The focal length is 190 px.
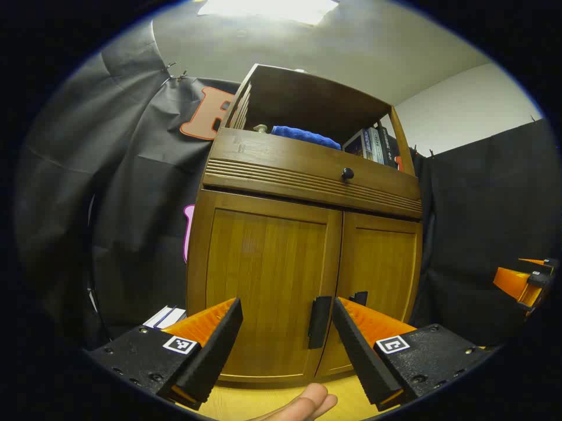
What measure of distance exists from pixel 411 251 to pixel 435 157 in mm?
1154

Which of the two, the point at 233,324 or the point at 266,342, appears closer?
the point at 233,324

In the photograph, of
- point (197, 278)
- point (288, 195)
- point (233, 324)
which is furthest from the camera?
point (288, 195)

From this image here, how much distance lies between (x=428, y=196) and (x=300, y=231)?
106.7 cm

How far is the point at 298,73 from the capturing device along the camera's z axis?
487 millimetres

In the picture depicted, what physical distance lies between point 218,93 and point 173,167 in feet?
1.559

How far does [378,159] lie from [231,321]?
648 millimetres

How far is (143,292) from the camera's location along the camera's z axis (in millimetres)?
493

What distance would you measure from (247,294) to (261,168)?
0.255m

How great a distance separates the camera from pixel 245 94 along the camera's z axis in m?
0.529

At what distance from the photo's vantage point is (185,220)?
639 millimetres

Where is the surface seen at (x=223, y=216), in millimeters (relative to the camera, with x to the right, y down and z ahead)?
(-95, 11, 300)

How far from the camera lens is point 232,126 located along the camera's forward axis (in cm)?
43.9

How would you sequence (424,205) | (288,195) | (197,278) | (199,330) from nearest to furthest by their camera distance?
(199,330) → (197,278) → (288,195) → (424,205)

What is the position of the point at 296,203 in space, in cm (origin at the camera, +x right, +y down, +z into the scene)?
(2.8, -1.4, 33.4)

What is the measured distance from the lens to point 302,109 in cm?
66.9

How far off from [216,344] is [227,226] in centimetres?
23.6

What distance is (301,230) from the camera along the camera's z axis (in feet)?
1.081

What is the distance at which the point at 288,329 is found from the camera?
0.931 ft

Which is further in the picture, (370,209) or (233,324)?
(370,209)

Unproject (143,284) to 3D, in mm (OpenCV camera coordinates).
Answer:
(-512, 305, 502)

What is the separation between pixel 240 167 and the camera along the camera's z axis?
32.4cm
